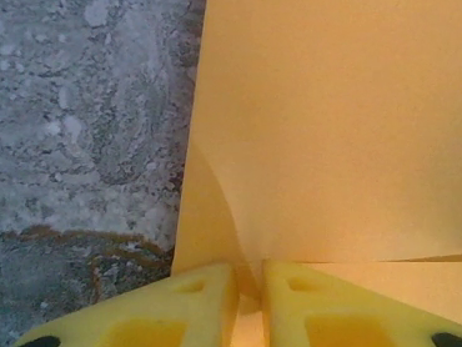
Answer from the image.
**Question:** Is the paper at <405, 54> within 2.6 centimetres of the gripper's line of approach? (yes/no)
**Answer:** no

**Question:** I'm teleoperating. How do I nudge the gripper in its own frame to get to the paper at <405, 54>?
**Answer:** 3.0 centimetres to the right / 4.1 centimetres up / 1.7 centimetres forward

